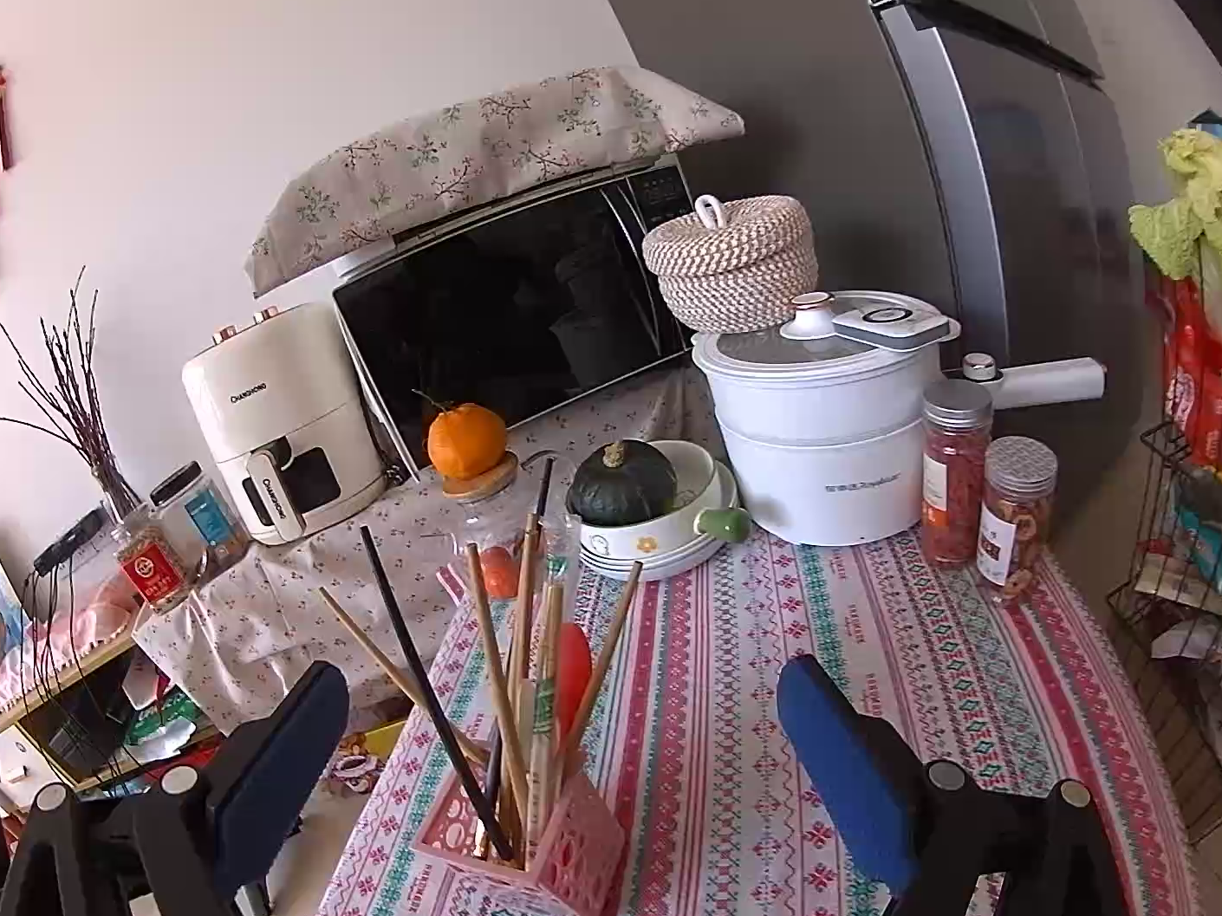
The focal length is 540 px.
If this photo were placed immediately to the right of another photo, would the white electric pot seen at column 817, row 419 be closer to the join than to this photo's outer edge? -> no
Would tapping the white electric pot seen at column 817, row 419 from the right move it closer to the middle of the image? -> yes
